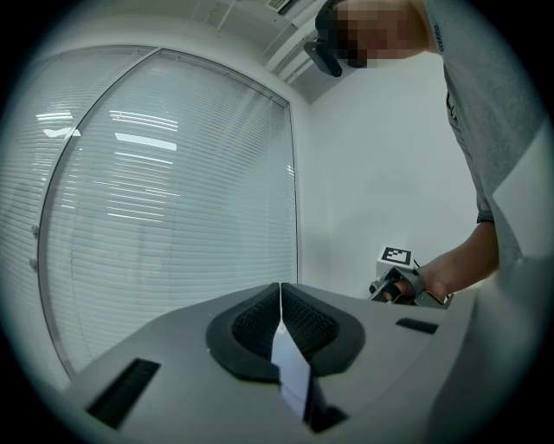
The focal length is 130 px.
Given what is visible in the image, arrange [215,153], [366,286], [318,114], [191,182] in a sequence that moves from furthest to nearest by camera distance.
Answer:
[318,114] > [366,286] > [215,153] > [191,182]

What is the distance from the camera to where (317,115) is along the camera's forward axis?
1.027 meters

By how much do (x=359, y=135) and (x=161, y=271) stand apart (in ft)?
4.104

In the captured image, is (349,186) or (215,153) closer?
(215,153)

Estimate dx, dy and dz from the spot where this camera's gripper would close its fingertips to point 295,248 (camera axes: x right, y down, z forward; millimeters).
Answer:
(84, 95, 550)

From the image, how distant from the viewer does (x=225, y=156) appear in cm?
52.6

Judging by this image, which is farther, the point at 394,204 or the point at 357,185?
the point at 357,185

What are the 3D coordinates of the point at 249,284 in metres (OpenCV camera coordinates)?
(-0.115, 0.267, 0.497)

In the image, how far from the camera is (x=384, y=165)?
1.958ft

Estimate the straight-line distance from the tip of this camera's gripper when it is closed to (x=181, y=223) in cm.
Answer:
43.7

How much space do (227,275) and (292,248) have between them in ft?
1.125

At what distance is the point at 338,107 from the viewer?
84.8cm

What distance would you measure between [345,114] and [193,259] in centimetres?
133.1

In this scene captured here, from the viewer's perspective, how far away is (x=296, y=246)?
0.664 metres

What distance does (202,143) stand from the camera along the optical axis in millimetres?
467

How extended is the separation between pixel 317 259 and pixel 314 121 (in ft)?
3.953

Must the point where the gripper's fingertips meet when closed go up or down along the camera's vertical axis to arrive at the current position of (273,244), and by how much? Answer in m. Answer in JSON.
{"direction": "down", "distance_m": 0.061}

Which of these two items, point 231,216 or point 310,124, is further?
point 310,124

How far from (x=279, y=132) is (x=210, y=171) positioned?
560 millimetres

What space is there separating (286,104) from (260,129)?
520mm

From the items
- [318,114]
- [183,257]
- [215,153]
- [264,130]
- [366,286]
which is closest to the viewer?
[183,257]

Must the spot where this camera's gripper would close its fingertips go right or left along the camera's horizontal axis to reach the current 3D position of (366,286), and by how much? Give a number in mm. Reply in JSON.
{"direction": "right", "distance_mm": 487}

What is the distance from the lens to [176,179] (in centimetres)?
39.0

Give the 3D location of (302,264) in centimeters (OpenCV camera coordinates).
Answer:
(12.9, 23.3, 65.8)

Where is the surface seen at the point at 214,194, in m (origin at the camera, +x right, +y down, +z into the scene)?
(-0.247, -0.097, 0.475)

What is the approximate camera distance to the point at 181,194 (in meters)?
0.398

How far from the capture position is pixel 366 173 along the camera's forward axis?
68.4 cm
